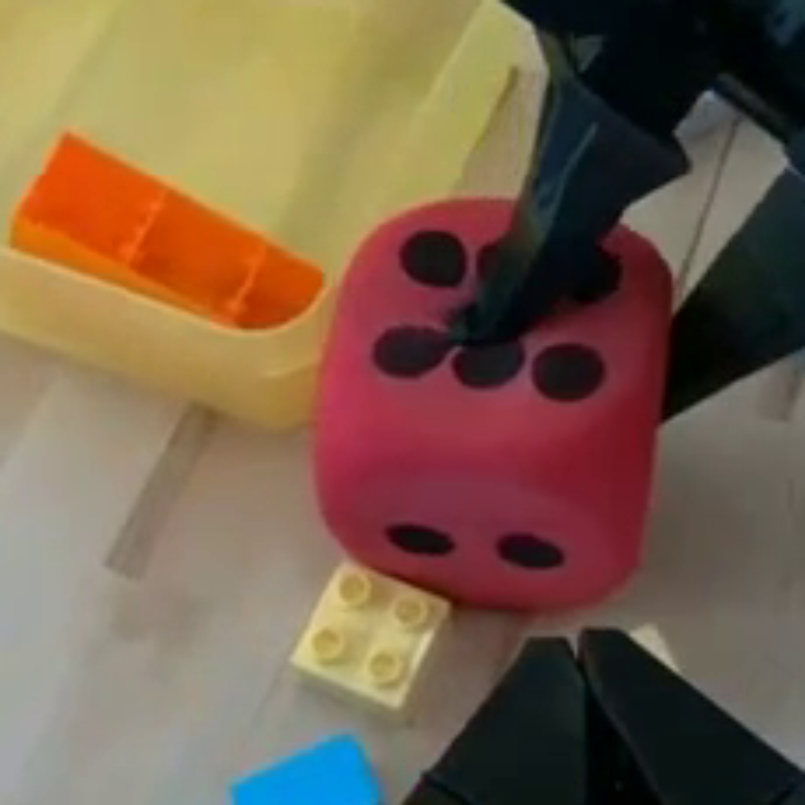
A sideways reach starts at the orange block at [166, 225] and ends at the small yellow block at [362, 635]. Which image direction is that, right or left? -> right
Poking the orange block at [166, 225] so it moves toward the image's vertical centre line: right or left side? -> left
